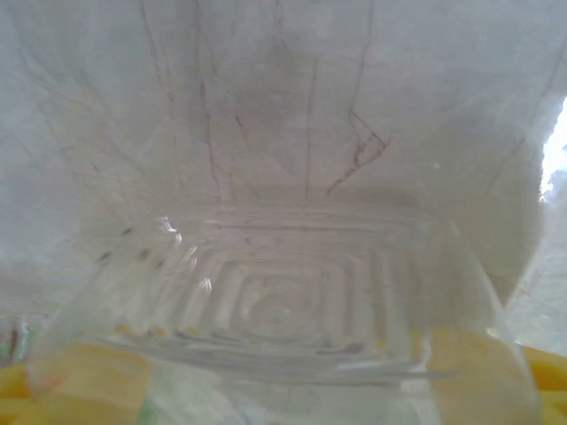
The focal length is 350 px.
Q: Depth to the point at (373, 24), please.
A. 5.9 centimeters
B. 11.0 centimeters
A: A. 5.9 centimeters
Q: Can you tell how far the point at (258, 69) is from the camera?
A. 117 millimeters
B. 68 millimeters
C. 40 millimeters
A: B. 68 millimeters
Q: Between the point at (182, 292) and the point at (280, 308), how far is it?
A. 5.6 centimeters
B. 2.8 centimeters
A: B. 2.8 centimeters
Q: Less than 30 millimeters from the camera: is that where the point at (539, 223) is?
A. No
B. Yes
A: A. No
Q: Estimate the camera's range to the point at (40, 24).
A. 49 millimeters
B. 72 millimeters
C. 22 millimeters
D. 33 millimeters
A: B. 72 millimeters
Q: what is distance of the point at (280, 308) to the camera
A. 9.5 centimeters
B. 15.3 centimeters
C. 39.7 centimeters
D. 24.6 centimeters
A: A. 9.5 centimeters
